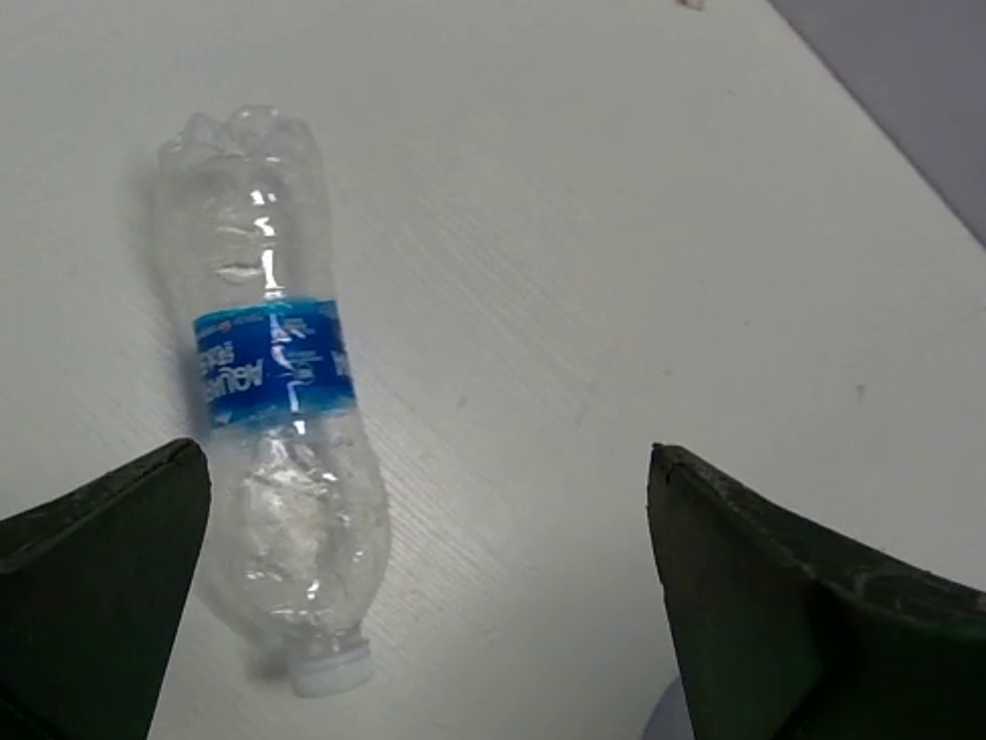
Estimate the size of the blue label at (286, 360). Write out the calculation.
True span ~ 5.2 cm
Edge pixels: (201, 375), (343, 351)
Span in the image = sqrt((343 - 201)**2 + (375 - 351)**2) = 144 px
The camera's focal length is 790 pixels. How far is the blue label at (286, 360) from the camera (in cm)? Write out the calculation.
Distance from the camera = focal length * true span / span in the image = 790 * 5.2 / 144 = 28.5 cm
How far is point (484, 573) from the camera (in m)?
0.362
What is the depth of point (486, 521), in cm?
36.8
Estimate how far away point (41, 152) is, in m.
0.328
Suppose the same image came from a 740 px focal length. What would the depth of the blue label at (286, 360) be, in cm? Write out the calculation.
Distance from the camera = focal length * true span / span in the image = 740 * 5.2 / 144 = 26.7 cm
